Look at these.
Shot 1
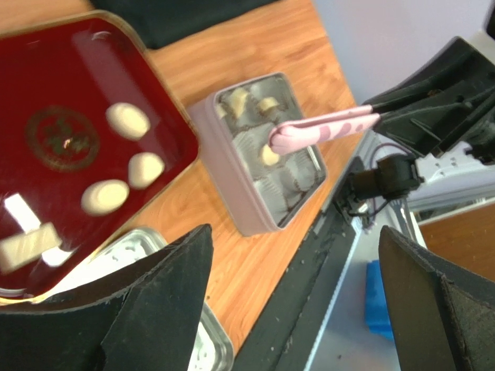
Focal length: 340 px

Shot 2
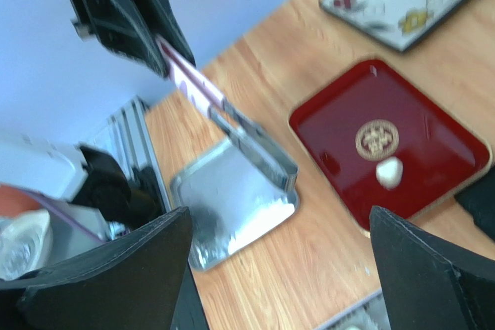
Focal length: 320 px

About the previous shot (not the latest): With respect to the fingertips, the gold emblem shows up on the left side of the frame.
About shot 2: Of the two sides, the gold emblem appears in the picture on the right.
